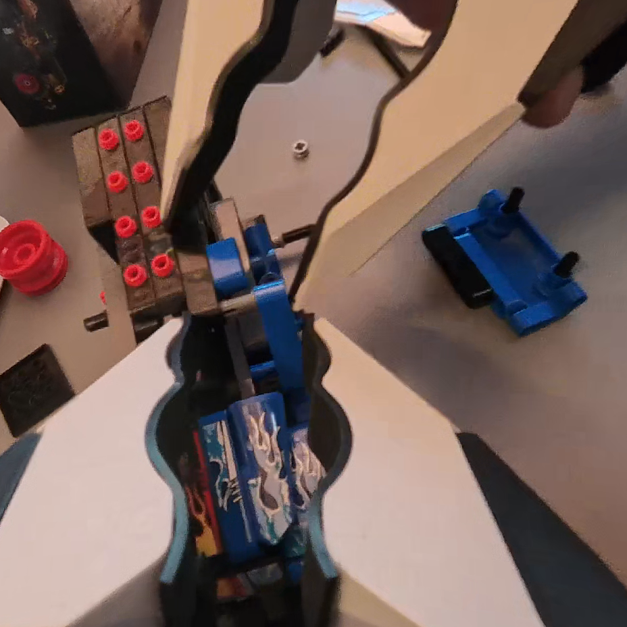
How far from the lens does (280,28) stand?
130 mm

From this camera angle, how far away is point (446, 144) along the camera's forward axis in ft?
0.390

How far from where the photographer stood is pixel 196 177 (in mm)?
136

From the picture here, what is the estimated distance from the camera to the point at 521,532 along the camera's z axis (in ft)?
0.249

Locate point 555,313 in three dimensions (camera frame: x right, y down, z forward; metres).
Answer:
(0.084, 0.002, 0.207)

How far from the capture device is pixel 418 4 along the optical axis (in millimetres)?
170

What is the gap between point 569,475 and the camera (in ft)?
0.605

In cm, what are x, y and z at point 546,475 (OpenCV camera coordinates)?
(7.6, 5.5, 18.5)

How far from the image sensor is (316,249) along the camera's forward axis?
0.129 m

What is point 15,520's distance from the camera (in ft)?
0.228

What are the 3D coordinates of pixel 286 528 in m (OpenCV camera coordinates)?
(-0.007, 0.054, 0.129)

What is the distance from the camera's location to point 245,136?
28.5cm
